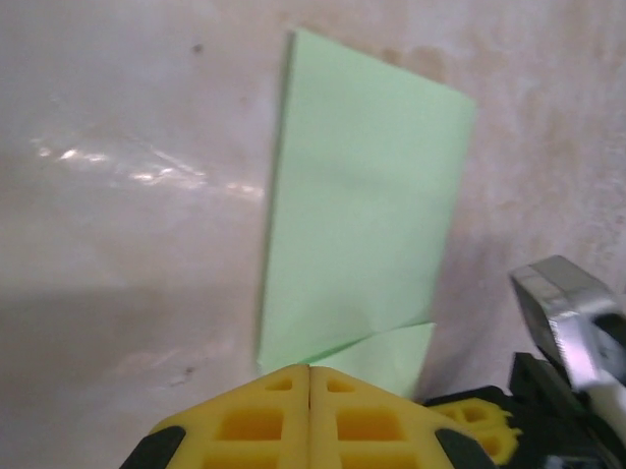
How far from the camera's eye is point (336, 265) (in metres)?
0.141

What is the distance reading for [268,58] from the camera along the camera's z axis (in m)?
0.106

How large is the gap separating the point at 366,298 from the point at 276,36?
98 mm

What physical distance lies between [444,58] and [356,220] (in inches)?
2.96

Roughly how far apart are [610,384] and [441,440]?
125 mm

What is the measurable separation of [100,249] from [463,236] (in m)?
0.167

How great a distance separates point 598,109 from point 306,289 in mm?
298

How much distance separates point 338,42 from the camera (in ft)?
0.396

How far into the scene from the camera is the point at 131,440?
10.2cm

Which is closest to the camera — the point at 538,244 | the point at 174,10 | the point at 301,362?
the point at 174,10

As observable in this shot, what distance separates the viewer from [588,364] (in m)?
0.146

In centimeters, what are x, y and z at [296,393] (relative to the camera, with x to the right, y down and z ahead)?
(-0.3, 3.0, 7.6)

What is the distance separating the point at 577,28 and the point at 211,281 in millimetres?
268

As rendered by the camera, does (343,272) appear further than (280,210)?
Yes

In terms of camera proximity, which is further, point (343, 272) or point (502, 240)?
point (502, 240)

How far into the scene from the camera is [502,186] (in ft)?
0.716

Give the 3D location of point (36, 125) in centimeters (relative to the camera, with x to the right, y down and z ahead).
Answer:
(-5.3, -2.1, 7.5)

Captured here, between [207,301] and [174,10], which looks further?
[207,301]

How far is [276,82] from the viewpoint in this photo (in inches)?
4.30

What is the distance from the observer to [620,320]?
0.449 feet

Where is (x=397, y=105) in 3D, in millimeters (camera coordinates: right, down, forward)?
(30, -46, 145)

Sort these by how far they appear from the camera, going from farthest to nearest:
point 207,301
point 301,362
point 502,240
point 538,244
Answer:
point 538,244 > point 502,240 > point 301,362 > point 207,301

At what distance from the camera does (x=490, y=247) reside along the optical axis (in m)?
0.225
